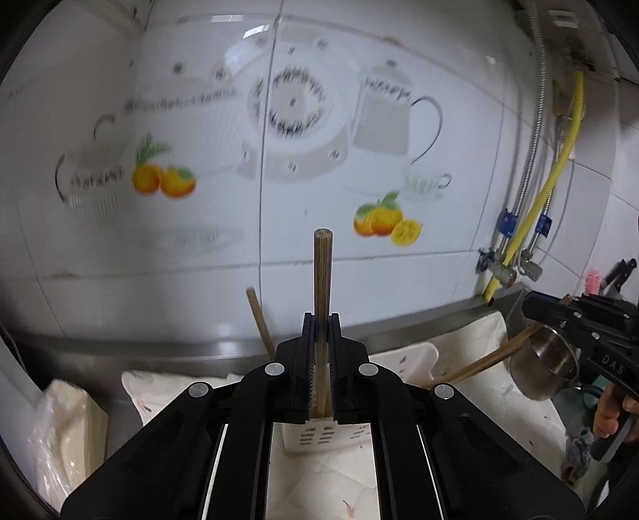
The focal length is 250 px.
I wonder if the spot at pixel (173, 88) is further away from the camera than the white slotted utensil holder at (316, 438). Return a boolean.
False

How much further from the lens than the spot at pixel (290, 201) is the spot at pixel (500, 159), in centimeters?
Roughly 5.5 cm

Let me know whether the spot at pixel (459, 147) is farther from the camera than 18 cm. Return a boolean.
True

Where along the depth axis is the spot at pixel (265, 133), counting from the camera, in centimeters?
Roughly 19.0 cm

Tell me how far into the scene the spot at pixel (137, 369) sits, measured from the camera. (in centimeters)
Roughly 22.2 cm

